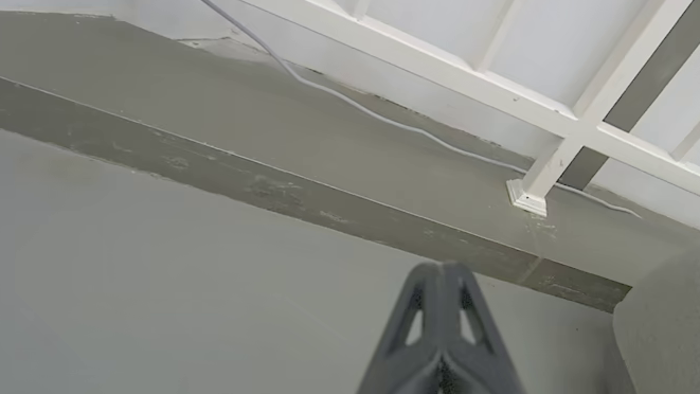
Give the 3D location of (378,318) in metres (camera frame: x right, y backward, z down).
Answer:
(0.038, -0.675, 0.160)

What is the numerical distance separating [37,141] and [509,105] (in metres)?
0.643

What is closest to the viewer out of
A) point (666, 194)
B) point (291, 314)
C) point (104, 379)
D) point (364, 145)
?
point (104, 379)

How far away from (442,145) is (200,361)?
571 millimetres

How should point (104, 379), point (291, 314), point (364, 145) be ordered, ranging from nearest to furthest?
point (104, 379) → point (291, 314) → point (364, 145)

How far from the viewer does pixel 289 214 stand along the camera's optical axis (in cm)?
76.2

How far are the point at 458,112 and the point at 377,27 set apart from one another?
358 mm

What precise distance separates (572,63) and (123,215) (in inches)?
32.55

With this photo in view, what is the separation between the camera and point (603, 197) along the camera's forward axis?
1044mm

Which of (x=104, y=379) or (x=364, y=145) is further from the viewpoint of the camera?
(x=364, y=145)

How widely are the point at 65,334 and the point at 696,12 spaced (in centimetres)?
103.4

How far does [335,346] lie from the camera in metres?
0.619

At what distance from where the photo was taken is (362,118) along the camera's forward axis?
0.918 metres

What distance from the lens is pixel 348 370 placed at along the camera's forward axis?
1.968 feet

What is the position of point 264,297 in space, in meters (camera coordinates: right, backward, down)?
(-0.104, -0.644, 0.123)

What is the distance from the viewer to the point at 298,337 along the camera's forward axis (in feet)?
2.008

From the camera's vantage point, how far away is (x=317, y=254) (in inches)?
28.60

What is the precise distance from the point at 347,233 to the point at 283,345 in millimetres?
225

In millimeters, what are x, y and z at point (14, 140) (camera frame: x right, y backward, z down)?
(-415, -702, -69)

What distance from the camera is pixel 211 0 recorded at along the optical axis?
81.8cm

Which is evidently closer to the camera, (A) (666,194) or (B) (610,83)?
(B) (610,83)

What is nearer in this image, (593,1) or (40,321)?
(40,321)

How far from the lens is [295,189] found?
73.7 centimetres
